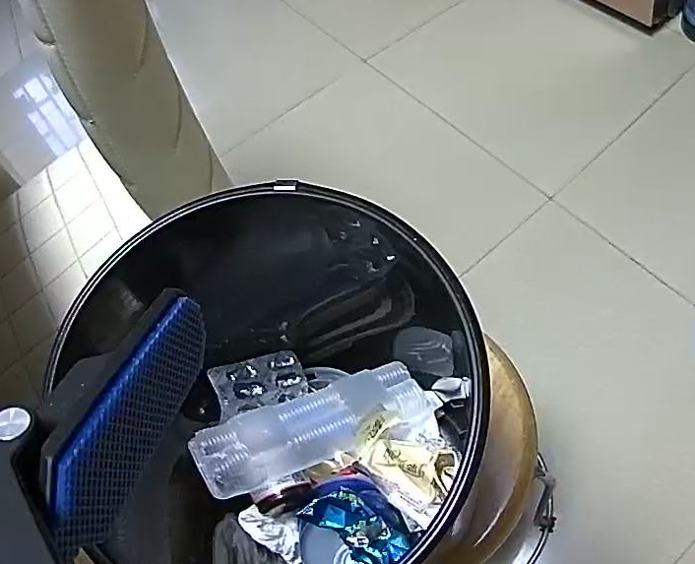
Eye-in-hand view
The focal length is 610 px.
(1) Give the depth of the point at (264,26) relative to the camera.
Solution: 1522 millimetres.
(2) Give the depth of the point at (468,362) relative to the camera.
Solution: 250 millimetres.
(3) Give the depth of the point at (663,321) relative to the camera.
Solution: 895 millimetres.
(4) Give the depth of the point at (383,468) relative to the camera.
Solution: 386 millimetres.
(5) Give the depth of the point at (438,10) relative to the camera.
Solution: 1393 millimetres.
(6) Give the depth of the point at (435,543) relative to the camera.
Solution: 211 millimetres.
